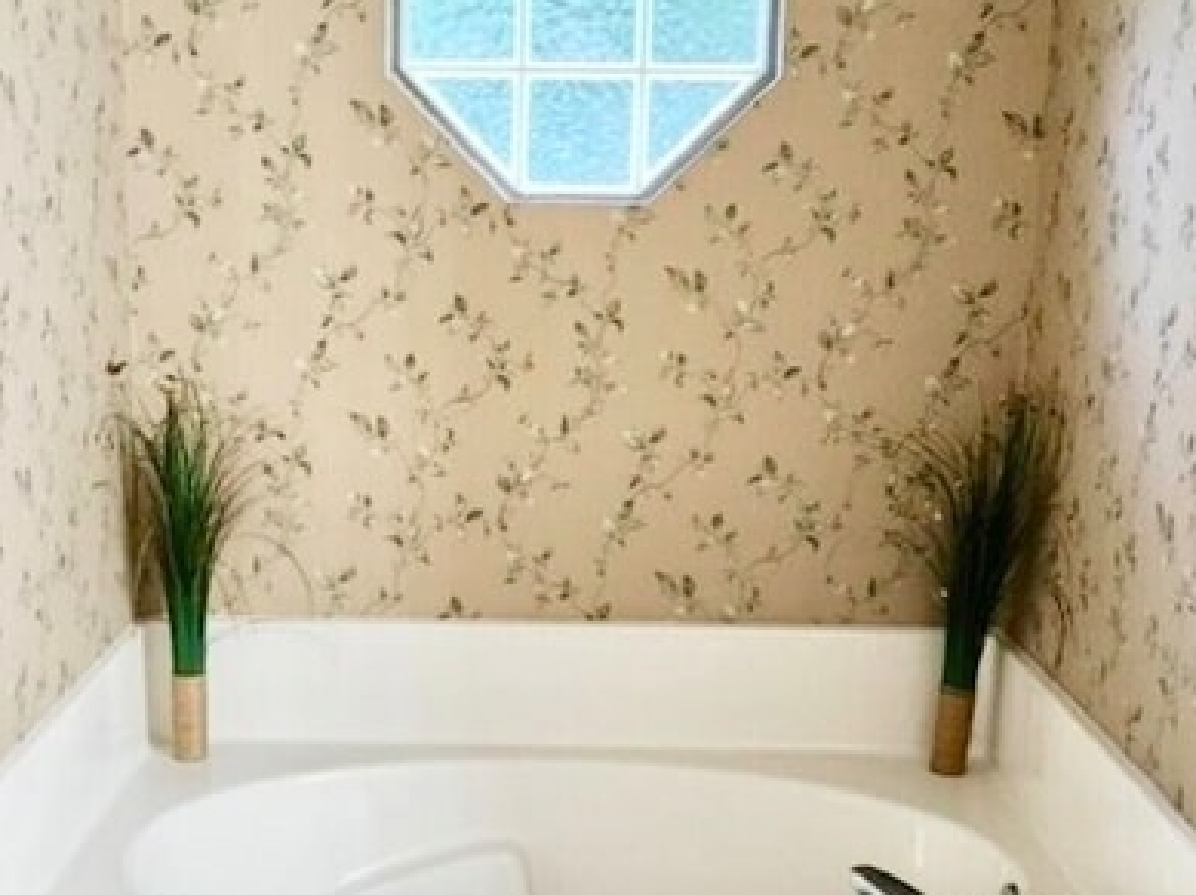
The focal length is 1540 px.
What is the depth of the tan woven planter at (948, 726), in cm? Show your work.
Edge pixels: (957, 688), (946, 778)
True size ~ 13.9 cm
Size in the image = sqrt((957 - 946)**2 + (778 - 688)**2) = 91 px
Distance from the camera = focal length * true size / size in the image = 1540 * 13.9 / 91 = 235.2 cm
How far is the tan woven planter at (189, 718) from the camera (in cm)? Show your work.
Edge pixels: (189, 674), (189, 763)
True size ~ 13.8 cm
Size in the image = 763 - 674 = 89 px
Distance from the camera = focal length * true size / size in the image = 1540 * 13.8 / 89 = 238.8 cm
